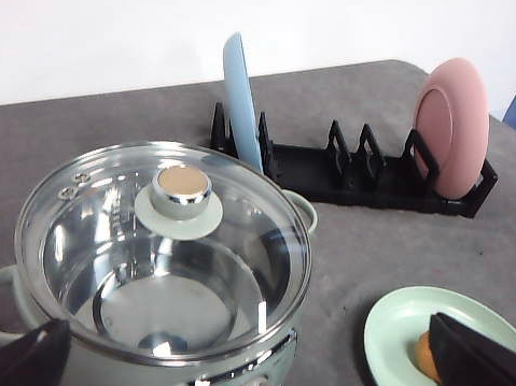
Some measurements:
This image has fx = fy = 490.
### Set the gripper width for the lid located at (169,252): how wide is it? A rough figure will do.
About 9 inches

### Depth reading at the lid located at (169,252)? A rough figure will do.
About 20 inches

